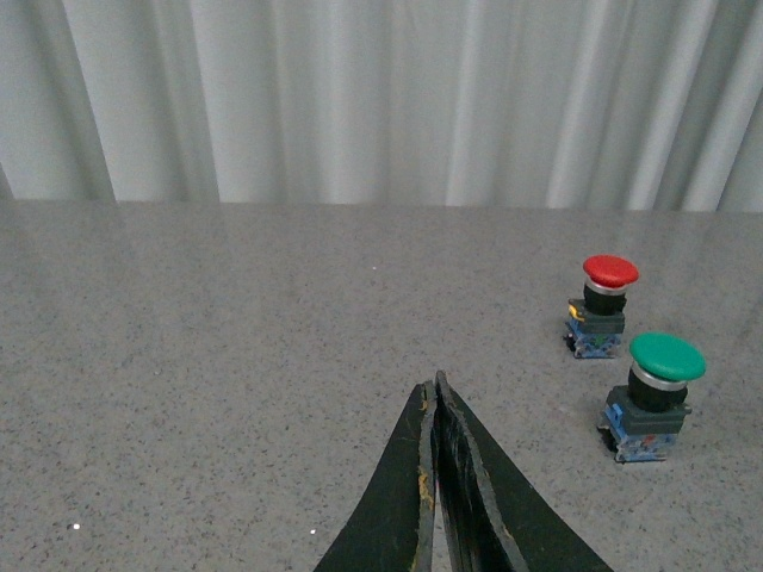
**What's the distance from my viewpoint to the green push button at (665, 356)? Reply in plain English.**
Its depth is about 0.260 m.

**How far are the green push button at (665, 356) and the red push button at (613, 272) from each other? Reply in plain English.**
approx 0.099 m

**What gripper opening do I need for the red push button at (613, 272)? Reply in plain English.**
Somewhere near 0.036 m.

